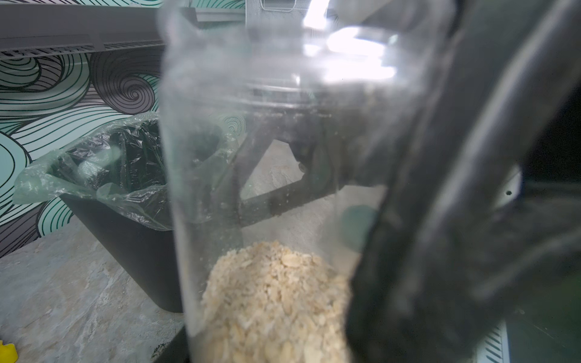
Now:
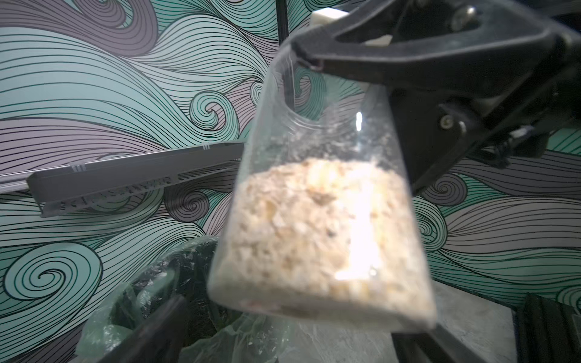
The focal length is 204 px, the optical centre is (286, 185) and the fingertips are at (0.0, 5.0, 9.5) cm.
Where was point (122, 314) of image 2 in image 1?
[62, 176]
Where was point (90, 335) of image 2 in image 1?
[25, 184]
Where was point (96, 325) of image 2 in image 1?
[29, 177]
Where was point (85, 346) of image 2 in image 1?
[21, 193]
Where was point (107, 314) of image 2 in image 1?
[42, 171]
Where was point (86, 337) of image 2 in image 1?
[20, 186]
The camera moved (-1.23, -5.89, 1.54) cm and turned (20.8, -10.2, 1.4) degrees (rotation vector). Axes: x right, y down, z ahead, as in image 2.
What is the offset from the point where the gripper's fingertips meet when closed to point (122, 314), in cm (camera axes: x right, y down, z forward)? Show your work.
Match in image 1: (62, 176)
Lens distortion: small, but non-square pixels can throw off triangulation
Estimated depth ≈ 24.7 cm
Right of the camera ≈ -20.0 cm
Down from the camera ≈ 14.7 cm
Offset = (right, down, depth) - fingertips = (-20.0, 14.7, 24.7) - (0.0, 5.0, 9.5) = (-20.0, 9.7, 15.2) cm
If I closed now, would that point be between the fingertips? no
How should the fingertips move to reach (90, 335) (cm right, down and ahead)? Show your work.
Match in image 1: (25, 184)
Lens distortion: small, but non-square pixels can throw off triangulation
Estimated depth ≈ 20.0 cm
Right of the camera ≈ -19.3 cm
Down from the camera ≈ 13.9 cm
Offset = (right, down, depth) - fingertips = (-19.3, 13.9, 20.0) - (0.0, 5.0, 9.5) = (-19.3, 8.9, 10.5) cm
If I closed now, would that point be between the fingertips? no
